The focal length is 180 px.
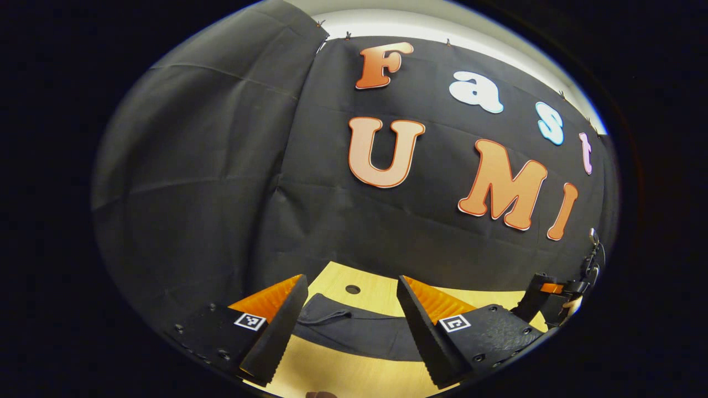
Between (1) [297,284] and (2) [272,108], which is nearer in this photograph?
(1) [297,284]

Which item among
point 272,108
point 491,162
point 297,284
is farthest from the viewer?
point 272,108

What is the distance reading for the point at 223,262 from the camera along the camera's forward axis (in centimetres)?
55.2

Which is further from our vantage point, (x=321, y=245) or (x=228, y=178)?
(x=321, y=245)

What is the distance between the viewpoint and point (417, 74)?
1.851 ft

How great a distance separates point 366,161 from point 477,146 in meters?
0.488

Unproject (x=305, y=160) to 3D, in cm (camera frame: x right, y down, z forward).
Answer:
(-23.9, -23.8, 83.2)

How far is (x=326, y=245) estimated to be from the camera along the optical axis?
0.927m

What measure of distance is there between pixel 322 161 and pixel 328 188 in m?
0.157

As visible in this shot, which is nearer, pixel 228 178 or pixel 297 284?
pixel 297 284

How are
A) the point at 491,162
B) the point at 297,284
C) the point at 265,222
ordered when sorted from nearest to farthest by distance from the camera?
the point at 297,284, the point at 491,162, the point at 265,222

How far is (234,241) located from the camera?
614 millimetres

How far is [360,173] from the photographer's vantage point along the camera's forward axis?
80.9 cm

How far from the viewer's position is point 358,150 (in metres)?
0.789

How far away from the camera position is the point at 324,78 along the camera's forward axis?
712 millimetres

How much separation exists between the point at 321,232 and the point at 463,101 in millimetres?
992

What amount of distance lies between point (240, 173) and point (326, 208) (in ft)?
1.526

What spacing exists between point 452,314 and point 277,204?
919 mm

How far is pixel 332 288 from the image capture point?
0.624 meters

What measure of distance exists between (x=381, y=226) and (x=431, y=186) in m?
0.305

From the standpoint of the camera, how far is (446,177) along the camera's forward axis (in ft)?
2.019

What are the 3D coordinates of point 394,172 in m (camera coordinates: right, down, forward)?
(0.175, -0.145, 0.725)

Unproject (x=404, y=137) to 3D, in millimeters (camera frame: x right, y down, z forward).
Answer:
(213, -307, 670)
